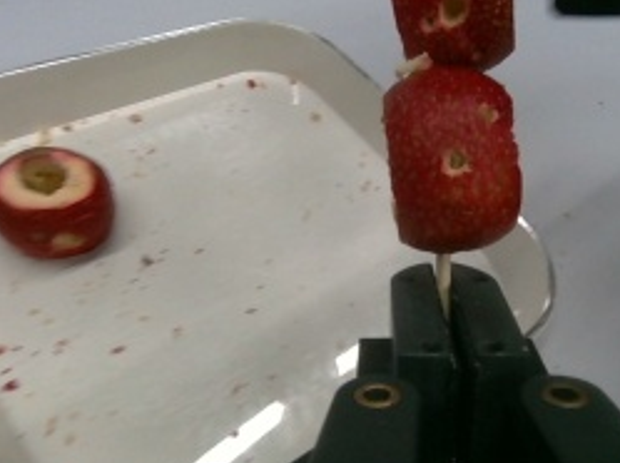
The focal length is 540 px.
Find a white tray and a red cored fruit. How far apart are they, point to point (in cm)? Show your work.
White tray: pixel (140, 362), depth: about 13.1 cm
Red cored fruit: pixel (48, 192), depth: about 13.2 cm
Gap in the image plane: about 4.7 cm
Depth gap = 13.2 - 13.1 = 0.1 cm
Straight-line distance = sqrt(gap in the image plane^2 + depth gap^2) = sqrt(4.7^2 + 0.1^2) = 4.7 cm
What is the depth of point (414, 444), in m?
0.061
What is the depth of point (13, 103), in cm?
15.4
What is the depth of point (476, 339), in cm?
7.8
